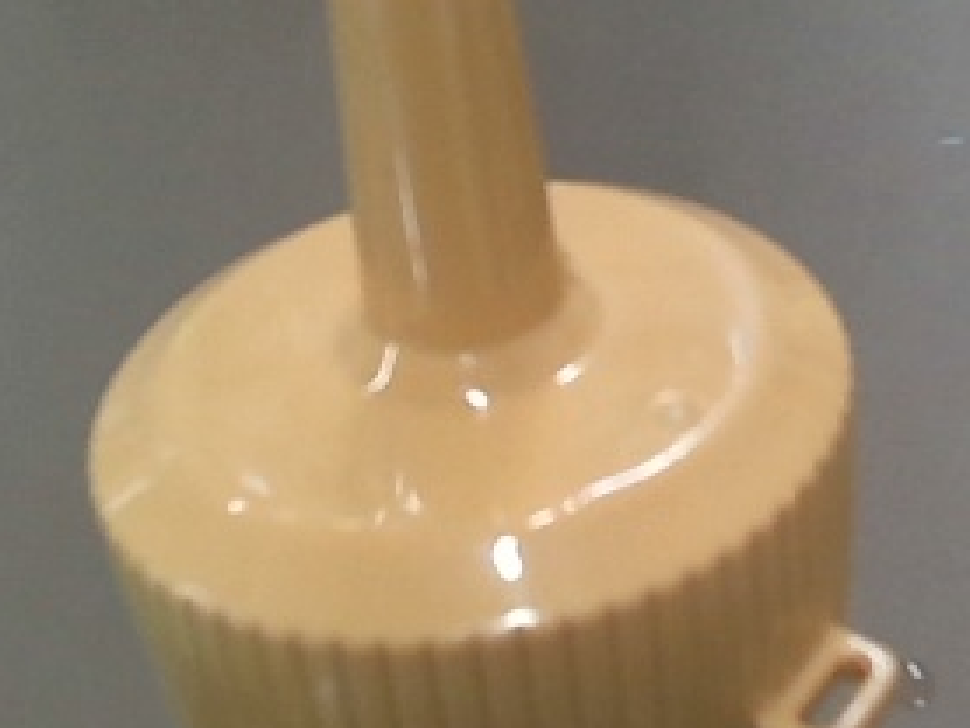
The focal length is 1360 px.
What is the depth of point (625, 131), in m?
0.355
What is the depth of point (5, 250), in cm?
38.7
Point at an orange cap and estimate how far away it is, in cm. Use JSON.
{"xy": [470, 484], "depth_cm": 7.6}
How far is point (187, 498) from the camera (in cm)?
7.7
